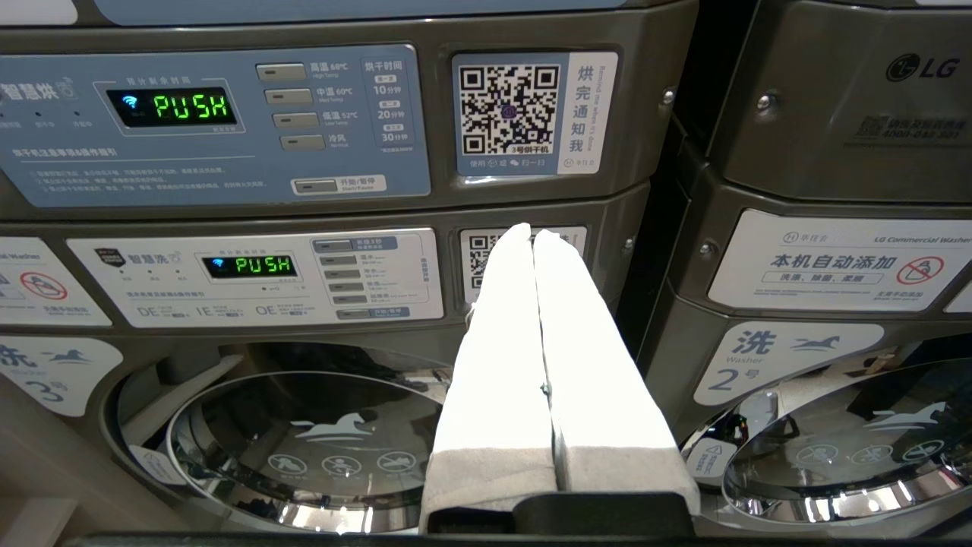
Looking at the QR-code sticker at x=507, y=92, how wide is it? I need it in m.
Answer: 0.061 metres
